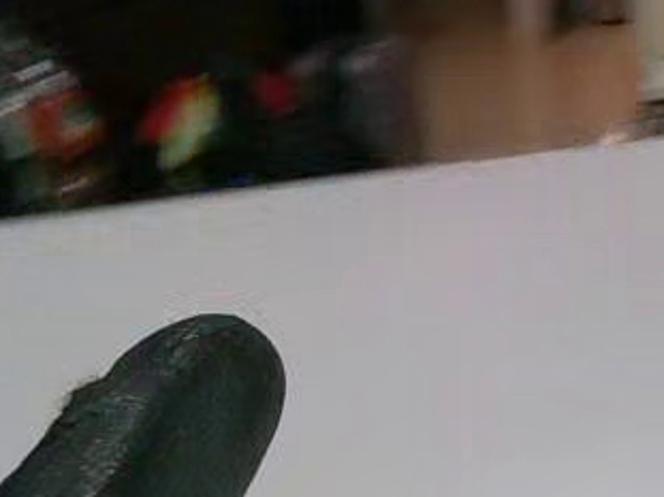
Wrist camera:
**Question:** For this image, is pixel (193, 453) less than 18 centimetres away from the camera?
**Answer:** Yes.

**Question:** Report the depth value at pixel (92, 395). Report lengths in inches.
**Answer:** I'd say 3.2 inches.

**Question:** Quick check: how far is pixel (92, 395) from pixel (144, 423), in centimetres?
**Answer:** About 0.9 centimetres.

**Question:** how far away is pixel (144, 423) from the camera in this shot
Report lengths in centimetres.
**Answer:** Estimated at 7.5 centimetres.

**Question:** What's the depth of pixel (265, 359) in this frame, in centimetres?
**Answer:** That's 10.2 centimetres.

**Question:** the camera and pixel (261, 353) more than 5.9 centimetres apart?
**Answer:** Yes.

